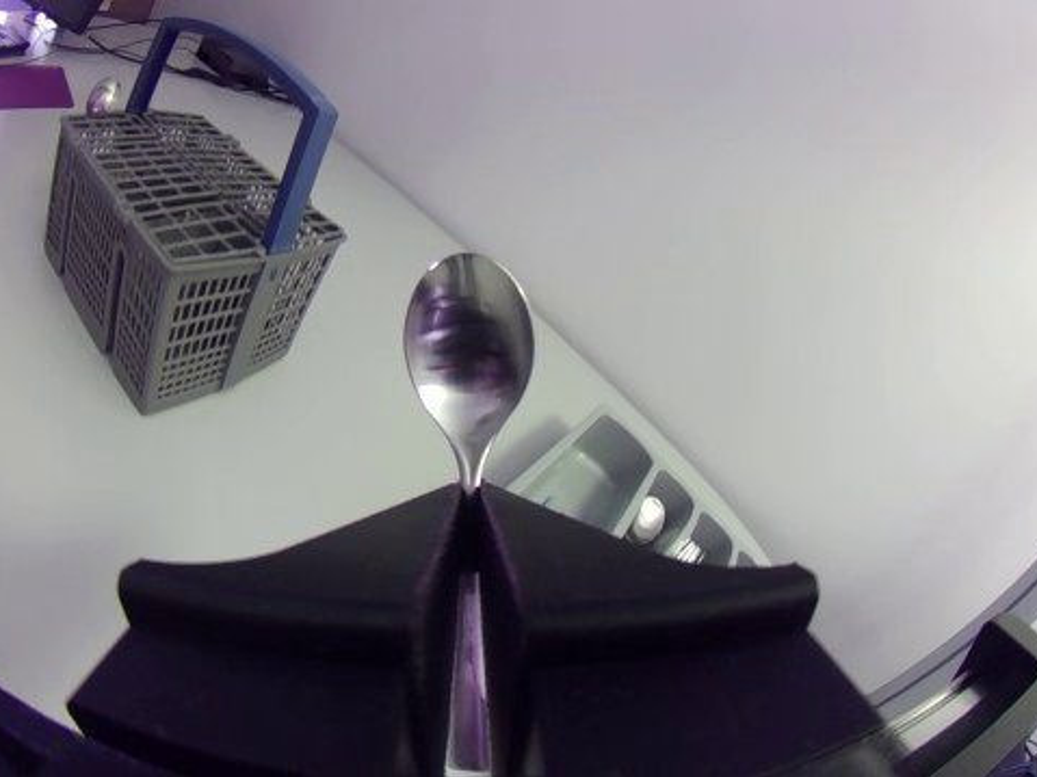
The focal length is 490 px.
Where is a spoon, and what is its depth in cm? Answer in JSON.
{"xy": [468, 332], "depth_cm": 10.2}
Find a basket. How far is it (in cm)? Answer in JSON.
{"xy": [189, 291], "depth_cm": 23.3}
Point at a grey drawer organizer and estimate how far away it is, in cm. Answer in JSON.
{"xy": [598, 472], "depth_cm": 50.6}
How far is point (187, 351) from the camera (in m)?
0.26
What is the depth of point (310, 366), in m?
0.40
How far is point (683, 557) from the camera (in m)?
0.43
